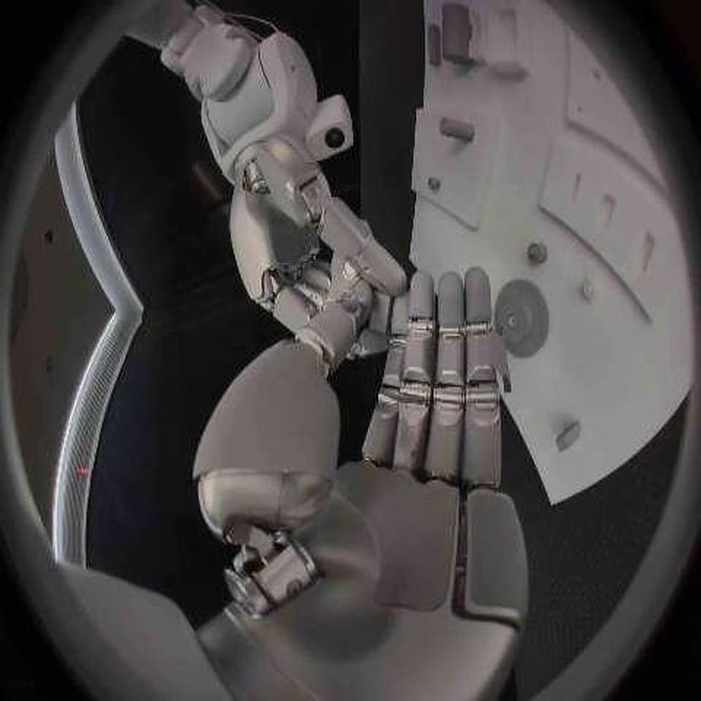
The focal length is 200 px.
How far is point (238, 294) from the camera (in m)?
1.012
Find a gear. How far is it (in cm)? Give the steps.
Position in the image: (522, 313)
Endpoints: (522, 279), (522, 357)
Size in pixels = 357 - 279 = 78 px
Real size ≈ 5.7 cm
Depth = focal length * real size / size in pixels = 200 * 5.7 / 78 = 14.6 cm
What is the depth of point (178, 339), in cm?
85.3
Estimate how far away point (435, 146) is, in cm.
19.0
